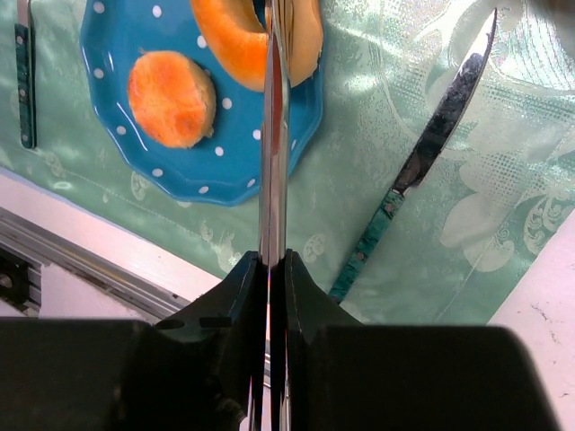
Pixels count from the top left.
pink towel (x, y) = Pink towel not visible
pixel of the plate = (181, 171)
